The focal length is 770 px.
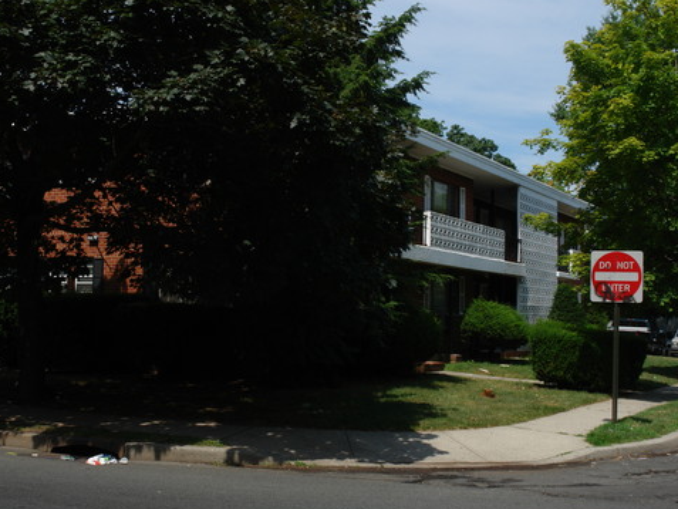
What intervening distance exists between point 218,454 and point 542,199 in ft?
77.0

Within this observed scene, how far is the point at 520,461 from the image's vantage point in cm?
965

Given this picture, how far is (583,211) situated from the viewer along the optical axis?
17.4 m

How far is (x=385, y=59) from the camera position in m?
18.2

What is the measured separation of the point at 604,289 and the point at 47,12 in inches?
360

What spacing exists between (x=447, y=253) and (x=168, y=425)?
13.3 metres

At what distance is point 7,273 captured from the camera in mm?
12714

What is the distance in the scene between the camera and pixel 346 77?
15.0m

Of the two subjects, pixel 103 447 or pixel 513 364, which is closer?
pixel 103 447

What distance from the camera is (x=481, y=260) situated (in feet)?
81.2

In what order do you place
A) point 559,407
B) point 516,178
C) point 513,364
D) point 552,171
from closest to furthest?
point 559,407 < point 552,171 < point 513,364 < point 516,178

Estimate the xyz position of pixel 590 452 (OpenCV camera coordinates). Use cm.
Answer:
(326, 257, 1025)

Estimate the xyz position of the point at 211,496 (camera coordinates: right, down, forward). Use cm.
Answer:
(-119, 226, 717)

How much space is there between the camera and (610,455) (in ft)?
34.0

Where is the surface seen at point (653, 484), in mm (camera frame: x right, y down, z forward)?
(3384, 2477, 8564)

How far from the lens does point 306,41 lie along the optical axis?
9.52m

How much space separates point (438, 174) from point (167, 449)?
1676 centimetres

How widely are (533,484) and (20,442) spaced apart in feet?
20.5

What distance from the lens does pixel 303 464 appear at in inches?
355

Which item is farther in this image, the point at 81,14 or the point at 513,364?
the point at 513,364

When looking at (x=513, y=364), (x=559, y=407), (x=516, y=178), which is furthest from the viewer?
(x=516, y=178)

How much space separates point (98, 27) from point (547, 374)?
11686 millimetres

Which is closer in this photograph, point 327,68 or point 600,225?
point 327,68
